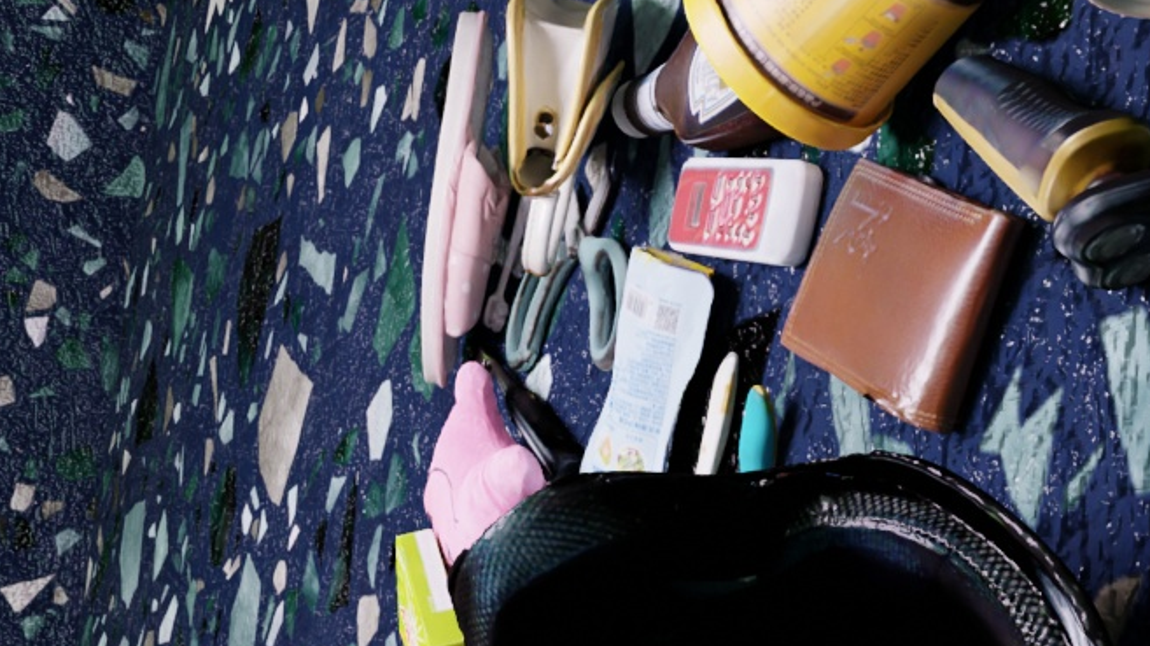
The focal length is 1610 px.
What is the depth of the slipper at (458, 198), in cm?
117.3
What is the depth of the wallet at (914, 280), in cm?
72.9
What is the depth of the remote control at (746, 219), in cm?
87.9
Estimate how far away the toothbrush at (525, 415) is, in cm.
109.3
